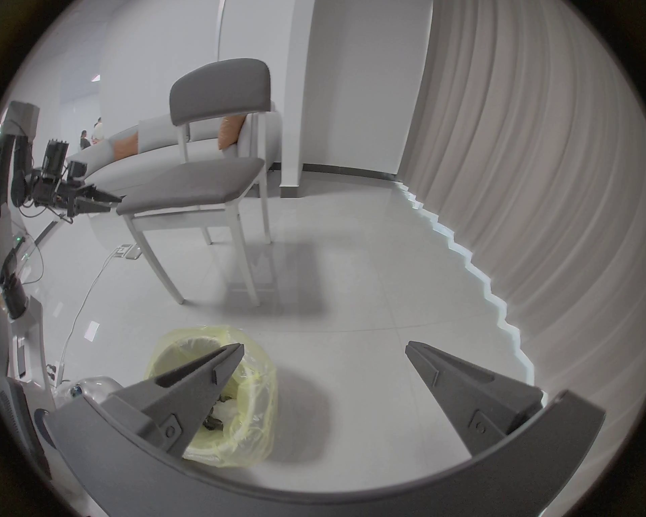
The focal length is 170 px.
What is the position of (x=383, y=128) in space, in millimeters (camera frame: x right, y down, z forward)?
(646, -1374, 1542)

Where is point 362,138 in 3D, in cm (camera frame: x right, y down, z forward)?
(42.5, -127.9, 161.4)

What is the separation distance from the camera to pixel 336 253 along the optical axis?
889mm

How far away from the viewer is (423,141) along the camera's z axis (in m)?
1.34

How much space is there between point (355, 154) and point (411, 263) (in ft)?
4.76

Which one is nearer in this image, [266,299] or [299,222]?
[266,299]

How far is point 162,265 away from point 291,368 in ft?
2.66

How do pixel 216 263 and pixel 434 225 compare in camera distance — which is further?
pixel 434 225

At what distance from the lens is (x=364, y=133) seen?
62.18 inches

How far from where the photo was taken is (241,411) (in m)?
0.22

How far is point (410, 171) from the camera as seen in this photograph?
1.60 m

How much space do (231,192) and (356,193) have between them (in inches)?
54.27

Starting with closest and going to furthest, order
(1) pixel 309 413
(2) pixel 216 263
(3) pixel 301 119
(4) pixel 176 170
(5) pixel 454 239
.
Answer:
(1) pixel 309 413 → (4) pixel 176 170 → (2) pixel 216 263 → (3) pixel 301 119 → (5) pixel 454 239

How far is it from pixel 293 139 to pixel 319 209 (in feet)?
1.71

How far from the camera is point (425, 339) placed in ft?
1.90

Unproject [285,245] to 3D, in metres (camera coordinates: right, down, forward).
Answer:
(-0.195, -0.067, 0.896)

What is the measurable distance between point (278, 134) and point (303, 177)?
49.4 cm

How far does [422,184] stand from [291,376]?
1.71m

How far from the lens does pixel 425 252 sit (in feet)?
3.21

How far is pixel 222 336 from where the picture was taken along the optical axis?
0.30m

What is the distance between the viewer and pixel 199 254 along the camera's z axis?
0.78 m

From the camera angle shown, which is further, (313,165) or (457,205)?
(313,165)

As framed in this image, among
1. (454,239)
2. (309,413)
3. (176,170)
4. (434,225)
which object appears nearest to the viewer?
(309,413)
